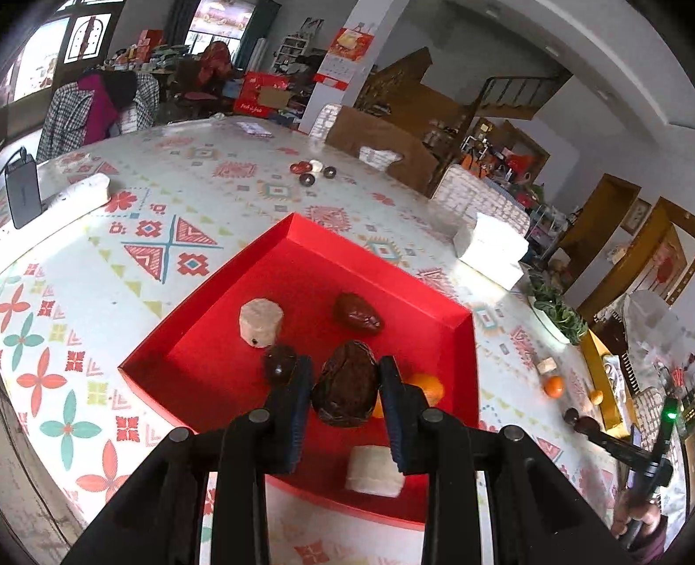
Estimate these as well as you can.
### Distance of point x=235, y=78 relative to point x=247, y=104? (in metres) Just the number.
1.05

### Need to know if point x=235, y=78 is further from the camera than point x=433, y=168.
yes

### Not the pixel distance, the real one: how far is point x=322, y=106 from point x=497, y=97? (in metres) Just the number.
3.34

### For my depth test, please say which of point x=322, y=106 and point x=497, y=97 is the farther object.
point x=497, y=97

### So how much further back is point x=247, y=104 than point x=420, y=335, then? (in metres) Just the number.
1.83

### From the camera, how far is point x=348, y=445? (in metres) Just the number.
0.16

